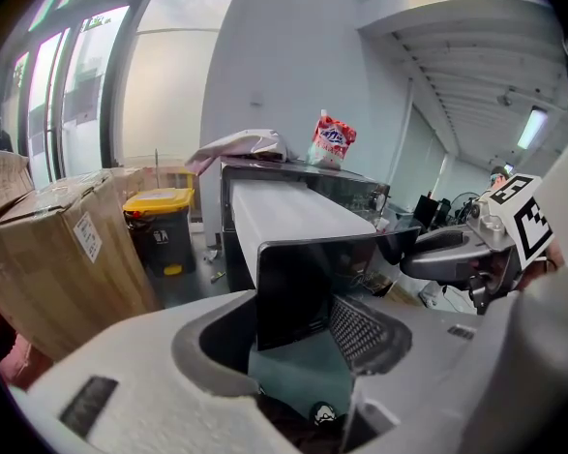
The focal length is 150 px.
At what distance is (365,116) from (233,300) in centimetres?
186.8

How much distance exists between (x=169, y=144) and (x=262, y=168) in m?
1.348

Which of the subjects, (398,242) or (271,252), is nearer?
(271,252)

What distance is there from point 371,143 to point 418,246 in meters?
1.799

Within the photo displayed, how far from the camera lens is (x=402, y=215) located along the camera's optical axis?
140.7 cm

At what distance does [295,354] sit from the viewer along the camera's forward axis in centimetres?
64.5

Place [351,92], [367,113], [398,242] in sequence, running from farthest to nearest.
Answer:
[367,113]
[351,92]
[398,242]

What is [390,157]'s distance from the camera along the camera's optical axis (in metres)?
1.630

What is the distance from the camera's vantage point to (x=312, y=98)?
938 millimetres

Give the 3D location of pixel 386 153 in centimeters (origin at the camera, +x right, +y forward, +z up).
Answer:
(138.0, 156.5, 98.7)

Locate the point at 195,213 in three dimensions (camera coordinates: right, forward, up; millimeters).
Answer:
(-950, 1444, 138)

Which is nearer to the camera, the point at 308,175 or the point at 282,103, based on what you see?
the point at 308,175

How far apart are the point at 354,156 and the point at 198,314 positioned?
1.771 meters

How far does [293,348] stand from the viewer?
0.679 m

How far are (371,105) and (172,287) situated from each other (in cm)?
244.1

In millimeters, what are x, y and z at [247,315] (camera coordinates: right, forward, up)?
(-26, 92, -61)

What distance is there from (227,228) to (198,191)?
146.2 centimetres

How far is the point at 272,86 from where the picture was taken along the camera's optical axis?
31.72 inches

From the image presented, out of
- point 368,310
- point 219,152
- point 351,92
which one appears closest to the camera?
point 368,310

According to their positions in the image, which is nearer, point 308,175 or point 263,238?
point 263,238

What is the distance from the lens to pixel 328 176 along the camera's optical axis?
1.064 ft

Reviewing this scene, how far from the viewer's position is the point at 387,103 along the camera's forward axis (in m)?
1.169

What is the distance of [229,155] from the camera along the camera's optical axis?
0.391m
